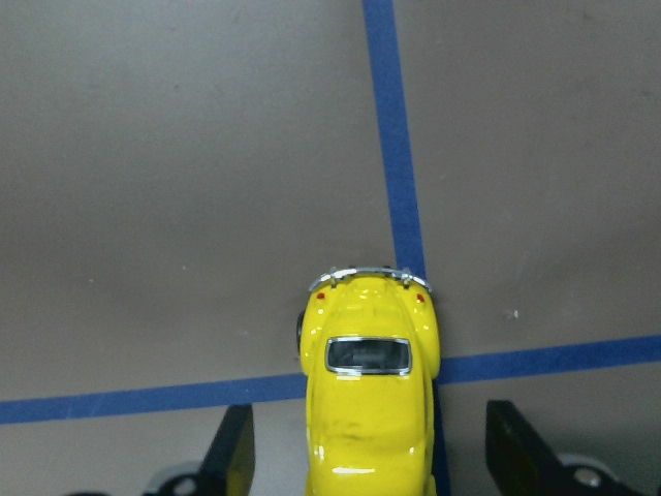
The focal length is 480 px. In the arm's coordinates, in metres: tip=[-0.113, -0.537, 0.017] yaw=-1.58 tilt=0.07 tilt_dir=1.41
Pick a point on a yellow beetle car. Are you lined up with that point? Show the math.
Yellow beetle car: at (368, 328)
Going straight down, the gripper lands at: (368, 422)
Error right in the image ≈ 0.000 m
Error up in the image ≈ 0.033 m
Image right, in the arm's axes = (cos(yaw), sin(yaw)) = (cos(-1.58), sin(-1.58)) = (-0.009, -1.000)
Image up, in the arm's axes = (-sin(yaw), cos(yaw)) = (1.000, -0.009)
Move = error right · image right + error up · image up = 0.000 · (-0.009, -1.000) + 0.033 · (1.000, -0.009) = (0.033, 0.000) m
New position = tip + move = (-0.113, -0.537) + (0.033, 0.000) = (-0.080, -0.537) m
Length of the move = √(0.033² + 0.000²) = 0.033 m
Lined up (within 0.02 m)? 0.033 ≥ 0.02, so no
